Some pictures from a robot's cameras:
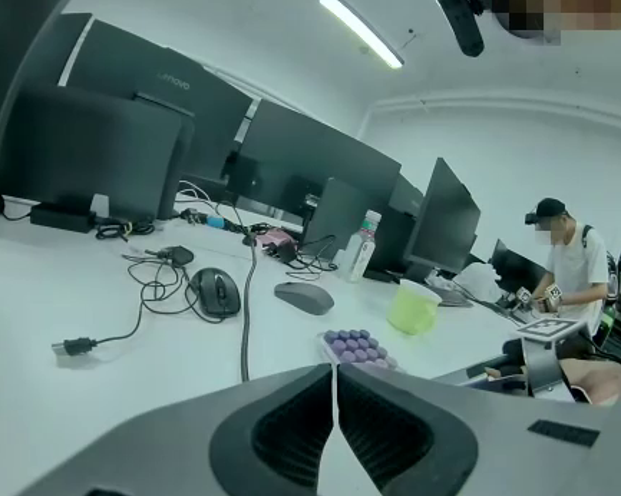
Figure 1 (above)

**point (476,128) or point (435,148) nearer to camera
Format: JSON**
{"result": "point (476,128)"}

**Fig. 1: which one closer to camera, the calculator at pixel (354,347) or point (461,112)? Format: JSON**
{"result": "calculator at pixel (354,347)"}

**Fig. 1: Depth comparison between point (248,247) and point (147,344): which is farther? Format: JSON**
{"result": "point (248,247)"}

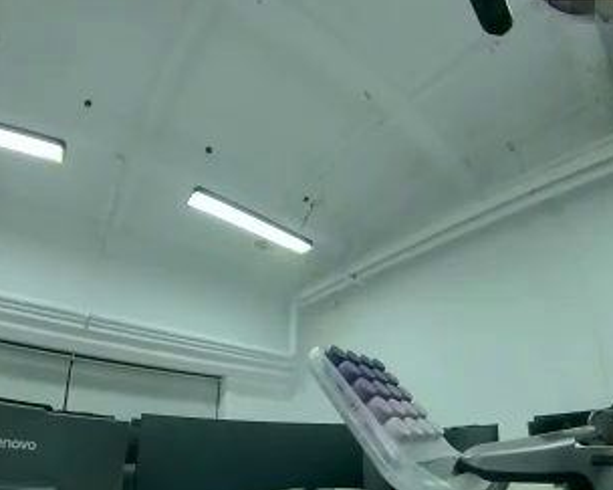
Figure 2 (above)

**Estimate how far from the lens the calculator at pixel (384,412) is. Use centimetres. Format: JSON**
{"result_cm": 17}

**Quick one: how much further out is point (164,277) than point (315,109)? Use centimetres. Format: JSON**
{"result_cm": 63}

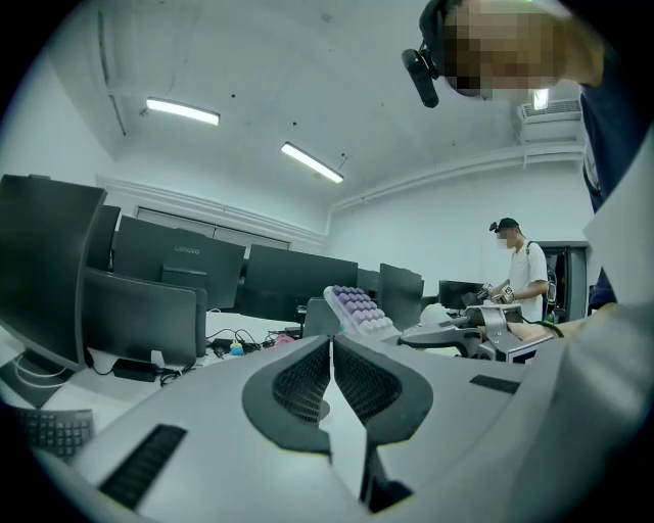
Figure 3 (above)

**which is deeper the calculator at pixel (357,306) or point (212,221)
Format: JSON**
{"result": "point (212,221)"}

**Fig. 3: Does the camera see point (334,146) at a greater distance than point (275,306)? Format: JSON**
{"result": true}

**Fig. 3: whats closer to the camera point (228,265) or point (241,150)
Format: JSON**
{"result": "point (228,265)"}

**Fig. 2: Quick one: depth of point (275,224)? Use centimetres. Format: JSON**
{"result_cm": 263}

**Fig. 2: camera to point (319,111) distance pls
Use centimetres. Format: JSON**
{"result_cm": 242}

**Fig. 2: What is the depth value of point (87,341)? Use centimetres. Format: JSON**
{"result_cm": 233}

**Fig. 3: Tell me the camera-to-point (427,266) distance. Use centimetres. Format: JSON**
{"result_cm": 210}

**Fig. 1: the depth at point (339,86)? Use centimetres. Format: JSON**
{"result_cm": 286}

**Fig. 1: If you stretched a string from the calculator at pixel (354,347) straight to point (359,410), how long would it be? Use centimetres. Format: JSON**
{"result_cm": 17}

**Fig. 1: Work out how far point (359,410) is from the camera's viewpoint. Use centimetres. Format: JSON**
{"result_cm": 8}

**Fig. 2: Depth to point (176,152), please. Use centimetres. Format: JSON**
{"result_cm": 262}

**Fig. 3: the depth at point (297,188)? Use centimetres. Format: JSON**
{"result_cm": 326}

